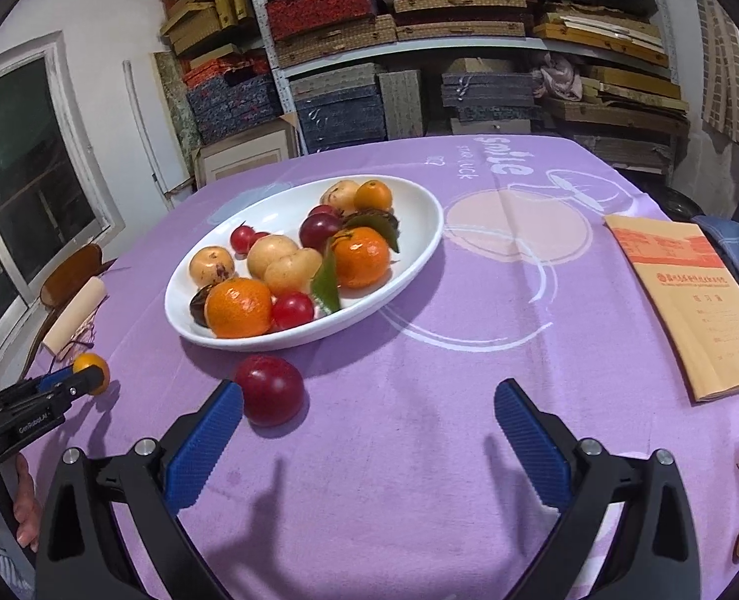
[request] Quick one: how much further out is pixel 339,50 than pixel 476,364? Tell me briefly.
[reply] Pixel 339,50 is 78.2 cm farther back.
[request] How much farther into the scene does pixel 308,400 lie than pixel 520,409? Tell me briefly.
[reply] Approximately 8.2 cm.
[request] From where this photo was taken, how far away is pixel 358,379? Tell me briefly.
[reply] Roughly 17.6 cm from the viewpoint.
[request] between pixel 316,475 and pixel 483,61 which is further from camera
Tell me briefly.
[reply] Pixel 483,61 sits farther back.
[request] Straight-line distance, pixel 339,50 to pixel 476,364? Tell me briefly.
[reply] It's about 133.6 cm.
